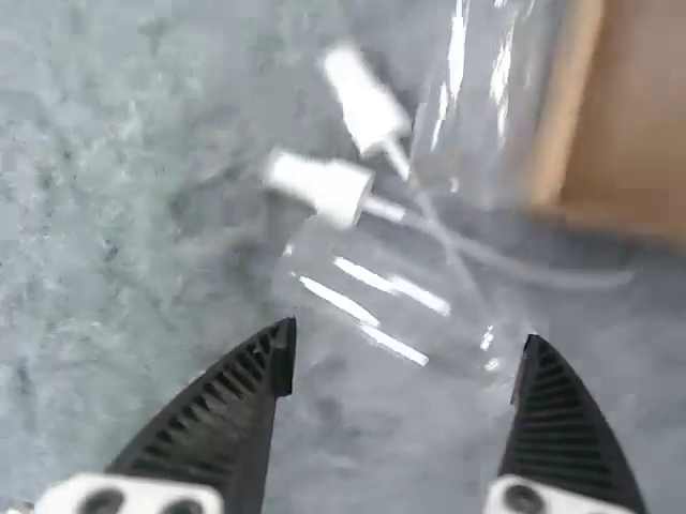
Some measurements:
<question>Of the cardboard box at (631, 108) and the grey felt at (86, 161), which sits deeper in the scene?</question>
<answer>The grey felt.</answer>
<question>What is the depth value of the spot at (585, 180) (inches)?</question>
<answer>7.7 inches.</answer>
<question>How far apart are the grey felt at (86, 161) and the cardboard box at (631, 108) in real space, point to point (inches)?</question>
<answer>9.5 inches.</answer>
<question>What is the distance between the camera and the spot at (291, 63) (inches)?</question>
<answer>8.4 inches.</answer>
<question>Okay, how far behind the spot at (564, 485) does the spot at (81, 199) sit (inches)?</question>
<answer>5.9 inches.</answer>
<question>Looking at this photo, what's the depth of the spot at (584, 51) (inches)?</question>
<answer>7.3 inches.</answer>
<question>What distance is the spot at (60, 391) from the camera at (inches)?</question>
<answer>9.2 inches.</answer>
